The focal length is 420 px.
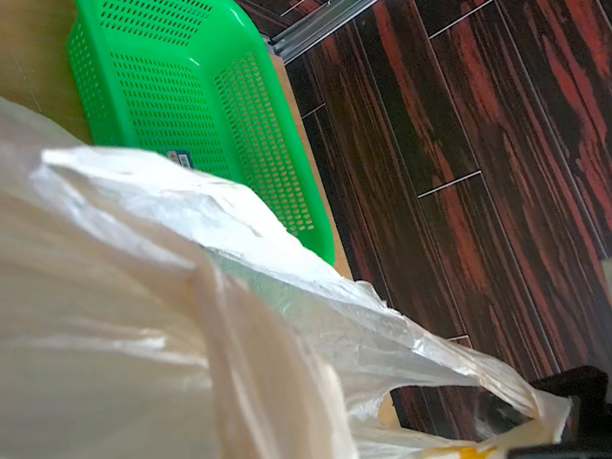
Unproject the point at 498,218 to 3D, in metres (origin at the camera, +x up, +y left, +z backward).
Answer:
(0.018, -0.296, -0.649)

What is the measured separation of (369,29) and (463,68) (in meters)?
0.18

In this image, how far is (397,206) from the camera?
0.73 meters

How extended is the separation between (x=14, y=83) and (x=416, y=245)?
1.952 ft

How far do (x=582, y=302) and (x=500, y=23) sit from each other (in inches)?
15.62

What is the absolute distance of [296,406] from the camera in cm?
10.1

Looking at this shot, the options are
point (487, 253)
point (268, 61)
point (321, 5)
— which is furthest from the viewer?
point (321, 5)

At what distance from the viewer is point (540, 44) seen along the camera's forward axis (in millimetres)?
589

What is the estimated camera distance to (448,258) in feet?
2.29

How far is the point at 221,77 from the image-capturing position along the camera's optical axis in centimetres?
58.4

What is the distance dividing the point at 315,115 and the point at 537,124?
0.38 meters

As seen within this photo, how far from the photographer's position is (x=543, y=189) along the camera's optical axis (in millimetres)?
612

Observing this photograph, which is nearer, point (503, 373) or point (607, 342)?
point (503, 373)

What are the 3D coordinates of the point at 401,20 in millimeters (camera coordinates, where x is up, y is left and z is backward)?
(338, -165, -689)

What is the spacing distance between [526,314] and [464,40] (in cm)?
40.5

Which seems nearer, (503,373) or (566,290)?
(503,373)

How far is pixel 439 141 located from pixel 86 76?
52.0cm

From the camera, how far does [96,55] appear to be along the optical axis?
37.0cm

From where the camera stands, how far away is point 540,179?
61.1cm

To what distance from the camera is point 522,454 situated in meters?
0.23

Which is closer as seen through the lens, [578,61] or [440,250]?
[578,61]

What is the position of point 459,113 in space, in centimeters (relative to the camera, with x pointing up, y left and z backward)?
(17.7, -24.6, -66.0)

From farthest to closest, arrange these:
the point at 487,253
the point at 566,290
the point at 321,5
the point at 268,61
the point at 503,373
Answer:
1. the point at 321,5
2. the point at 487,253
3. the point at 566,290
4. the point at 268,61
5. the point at 503,373
